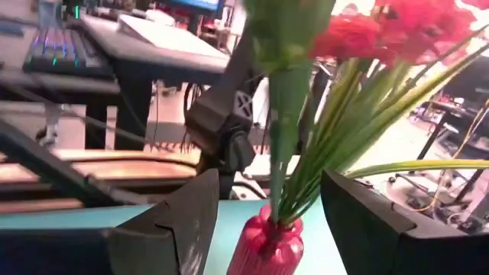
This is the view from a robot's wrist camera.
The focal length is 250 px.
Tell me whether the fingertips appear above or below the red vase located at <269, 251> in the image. The fingertips appear above the red vase located at <269, 251> in the image.
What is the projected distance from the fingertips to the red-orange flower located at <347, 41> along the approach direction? 2.3 centimetres more.
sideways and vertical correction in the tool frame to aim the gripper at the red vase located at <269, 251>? Shift 0.5 centimetres to the right and 8.4 centimetres down.
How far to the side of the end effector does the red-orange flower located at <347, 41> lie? Looks like 3.4 centimetres to the right.
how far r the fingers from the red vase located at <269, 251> Close to 9.5 centimetres.
